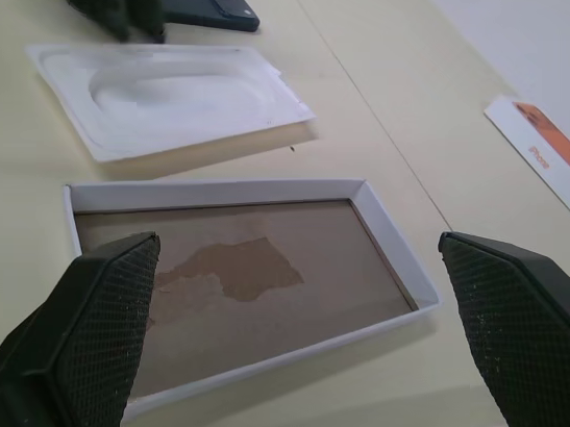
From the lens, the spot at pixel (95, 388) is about 6.3 centimeters away.
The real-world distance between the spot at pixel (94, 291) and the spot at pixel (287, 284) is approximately 15.8 centimeters.
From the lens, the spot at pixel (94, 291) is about 6.5 centimeters away.
